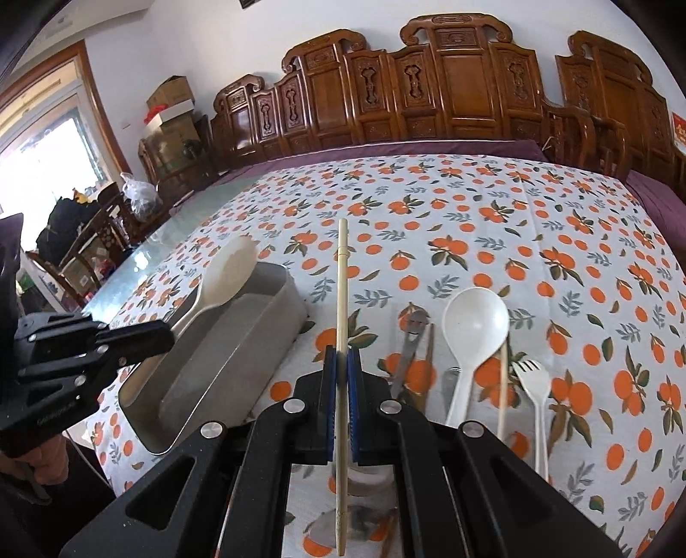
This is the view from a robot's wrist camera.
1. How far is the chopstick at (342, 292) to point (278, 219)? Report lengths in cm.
37.1 cm.
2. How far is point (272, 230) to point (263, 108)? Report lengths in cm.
141.9 cm.
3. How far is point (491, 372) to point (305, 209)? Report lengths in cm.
40.4 cm.
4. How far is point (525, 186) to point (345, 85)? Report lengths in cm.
114.5 cm.
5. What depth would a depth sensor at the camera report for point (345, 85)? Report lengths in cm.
104.7 cm.
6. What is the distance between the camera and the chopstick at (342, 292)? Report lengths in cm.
14.2 cm.
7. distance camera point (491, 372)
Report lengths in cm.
17.2 cm.
